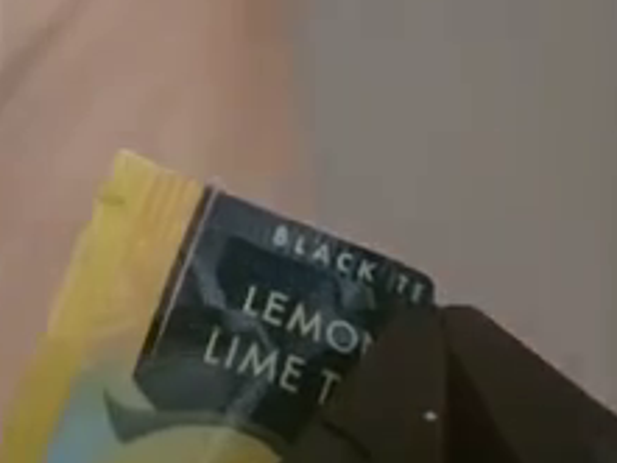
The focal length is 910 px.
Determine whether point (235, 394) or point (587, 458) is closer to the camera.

Point (587, 458)

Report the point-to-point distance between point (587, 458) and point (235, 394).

48 mm

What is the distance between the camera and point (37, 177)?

183 mm

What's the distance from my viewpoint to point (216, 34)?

194 mm

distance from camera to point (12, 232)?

181 mm

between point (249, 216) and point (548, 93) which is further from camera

Point (548, 93)

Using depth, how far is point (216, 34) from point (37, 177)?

48 mm

